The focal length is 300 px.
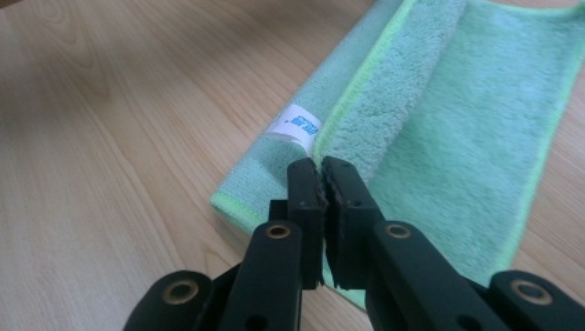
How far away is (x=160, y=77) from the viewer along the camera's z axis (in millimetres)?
220

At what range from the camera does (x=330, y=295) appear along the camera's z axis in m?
0.14

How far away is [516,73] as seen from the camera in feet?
0.65

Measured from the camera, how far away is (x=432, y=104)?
0.627ft

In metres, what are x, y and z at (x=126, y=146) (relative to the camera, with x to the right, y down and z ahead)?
(-0.106, -0.012, 0.192)

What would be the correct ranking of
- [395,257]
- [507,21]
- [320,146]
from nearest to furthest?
1. [395,257]
2. [320,146]
3. [507,21]

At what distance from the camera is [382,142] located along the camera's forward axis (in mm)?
155

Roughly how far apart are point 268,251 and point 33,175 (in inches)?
7.82

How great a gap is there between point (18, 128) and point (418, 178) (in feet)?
0.87

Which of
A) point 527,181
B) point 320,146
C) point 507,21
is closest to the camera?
point 320,146

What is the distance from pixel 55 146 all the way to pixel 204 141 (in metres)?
0.10

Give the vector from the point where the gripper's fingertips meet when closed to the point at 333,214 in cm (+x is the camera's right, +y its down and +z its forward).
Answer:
(0.3, 0.7, -2.8)

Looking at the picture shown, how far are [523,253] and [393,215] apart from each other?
0.06 meters

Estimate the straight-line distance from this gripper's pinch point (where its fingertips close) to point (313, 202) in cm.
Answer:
3.2

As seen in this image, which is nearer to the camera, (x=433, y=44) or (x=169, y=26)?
(x=433, y=44)

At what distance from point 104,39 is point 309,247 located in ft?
0.87

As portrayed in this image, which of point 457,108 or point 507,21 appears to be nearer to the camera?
point 457,108

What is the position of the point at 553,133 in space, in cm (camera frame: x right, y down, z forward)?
(15.5, -1.9, 17.6)

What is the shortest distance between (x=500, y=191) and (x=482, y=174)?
1.2 cm

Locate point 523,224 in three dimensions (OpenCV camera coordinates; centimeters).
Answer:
(11.8, 3.0, 15.1)

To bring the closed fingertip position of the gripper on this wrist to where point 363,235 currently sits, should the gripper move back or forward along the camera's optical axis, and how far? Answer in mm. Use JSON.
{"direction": "back", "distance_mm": 36}

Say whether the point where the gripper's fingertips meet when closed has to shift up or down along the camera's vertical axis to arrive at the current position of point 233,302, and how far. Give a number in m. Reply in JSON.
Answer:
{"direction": "down", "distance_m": 0.017}

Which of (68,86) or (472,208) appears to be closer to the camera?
(472,208)

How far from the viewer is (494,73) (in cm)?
20.0

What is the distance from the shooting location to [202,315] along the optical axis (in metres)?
0.05

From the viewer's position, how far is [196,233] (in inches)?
6.32

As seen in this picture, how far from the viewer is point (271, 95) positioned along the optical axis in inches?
8.01
